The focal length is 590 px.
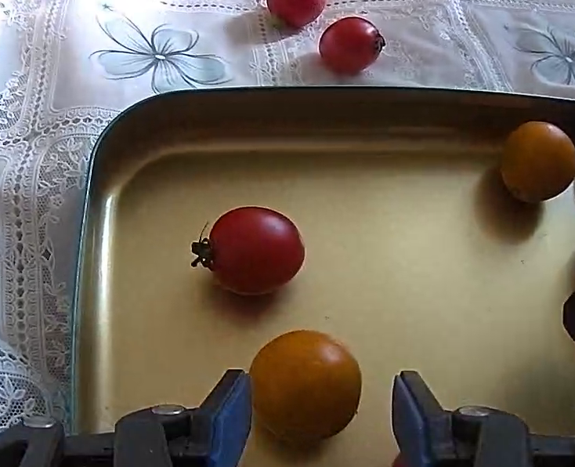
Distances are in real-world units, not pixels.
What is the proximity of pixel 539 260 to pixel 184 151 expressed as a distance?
0.18m

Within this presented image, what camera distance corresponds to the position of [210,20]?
0.35 meters

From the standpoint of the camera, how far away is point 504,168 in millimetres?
270

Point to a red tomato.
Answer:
[251,251]

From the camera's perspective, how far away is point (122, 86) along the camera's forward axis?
28.1 cm

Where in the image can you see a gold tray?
(103, 175)

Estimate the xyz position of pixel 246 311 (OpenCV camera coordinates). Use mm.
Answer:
(-17, 31, 233)

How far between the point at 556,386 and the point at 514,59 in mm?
225

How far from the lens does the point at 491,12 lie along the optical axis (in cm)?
38.1

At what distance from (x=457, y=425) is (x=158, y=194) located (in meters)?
0.18

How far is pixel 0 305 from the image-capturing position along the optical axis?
0.708ft

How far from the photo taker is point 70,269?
0.757ft

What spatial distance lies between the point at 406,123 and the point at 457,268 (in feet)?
0.25

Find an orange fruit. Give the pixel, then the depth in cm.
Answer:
(307, 395), 18.6 cm

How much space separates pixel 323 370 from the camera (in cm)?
18.9

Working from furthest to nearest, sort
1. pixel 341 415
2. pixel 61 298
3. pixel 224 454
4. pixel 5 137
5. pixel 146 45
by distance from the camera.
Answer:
pixel 146 45, pixel 5 137, pixel 61 298, pixel 341 415, pixel 224 454

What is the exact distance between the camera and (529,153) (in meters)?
0.26

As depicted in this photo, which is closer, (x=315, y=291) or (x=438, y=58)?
(x=315, y=291)

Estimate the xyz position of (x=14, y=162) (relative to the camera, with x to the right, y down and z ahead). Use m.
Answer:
(-0.127, -0.033, 0.250)

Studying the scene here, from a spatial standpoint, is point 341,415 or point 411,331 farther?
point 411,331
